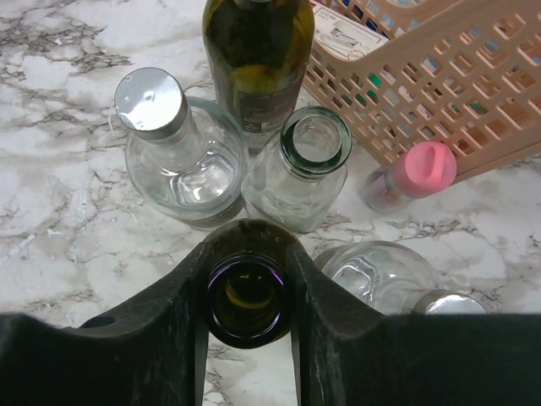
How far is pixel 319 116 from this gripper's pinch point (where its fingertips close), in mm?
62

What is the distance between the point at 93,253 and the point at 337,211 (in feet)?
0.88

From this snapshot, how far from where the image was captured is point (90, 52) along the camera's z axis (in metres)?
0.42

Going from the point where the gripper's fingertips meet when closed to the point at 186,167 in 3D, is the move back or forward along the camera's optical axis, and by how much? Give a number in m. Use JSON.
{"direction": "forward", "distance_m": 0.089}

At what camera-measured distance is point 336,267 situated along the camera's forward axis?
0.27 metres

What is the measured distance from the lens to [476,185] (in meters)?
0.42

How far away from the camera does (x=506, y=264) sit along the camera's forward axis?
1.329ft

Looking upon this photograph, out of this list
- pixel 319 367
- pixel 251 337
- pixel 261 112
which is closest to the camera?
pixel 319 367

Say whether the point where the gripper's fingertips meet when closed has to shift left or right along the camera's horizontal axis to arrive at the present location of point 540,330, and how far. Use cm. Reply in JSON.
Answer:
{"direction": "right", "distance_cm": 3.2}

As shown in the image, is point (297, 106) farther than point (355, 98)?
Yes

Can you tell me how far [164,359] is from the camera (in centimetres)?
7.5

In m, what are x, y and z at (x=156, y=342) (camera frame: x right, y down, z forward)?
(-0.022, 0.027, 0.070)

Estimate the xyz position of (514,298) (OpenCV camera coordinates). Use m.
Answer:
(0.267, 0.104, 0.400)

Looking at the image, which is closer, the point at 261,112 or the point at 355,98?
the point at 261,112

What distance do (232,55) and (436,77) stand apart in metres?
0.14

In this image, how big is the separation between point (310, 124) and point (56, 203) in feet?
1.15

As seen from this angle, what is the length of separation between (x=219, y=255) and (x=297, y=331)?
0.04 metres

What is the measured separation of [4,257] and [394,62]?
425 mm

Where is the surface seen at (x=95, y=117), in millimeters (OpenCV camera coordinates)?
(-198, -97, 411)

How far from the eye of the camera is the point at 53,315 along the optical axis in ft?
1.24

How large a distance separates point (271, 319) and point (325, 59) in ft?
0.95

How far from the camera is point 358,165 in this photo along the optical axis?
415 millimetres

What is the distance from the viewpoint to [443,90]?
0.851 feet

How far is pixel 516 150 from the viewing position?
0.807 feet

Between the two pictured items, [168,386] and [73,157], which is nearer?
[168,386]

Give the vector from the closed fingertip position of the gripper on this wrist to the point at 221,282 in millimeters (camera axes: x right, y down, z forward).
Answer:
(-9, 6, -28)

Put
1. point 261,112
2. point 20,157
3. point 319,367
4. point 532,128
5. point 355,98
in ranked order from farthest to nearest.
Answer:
point 20,157 > point 355,98 > point 261,112 > point 532,128 > point 319,367
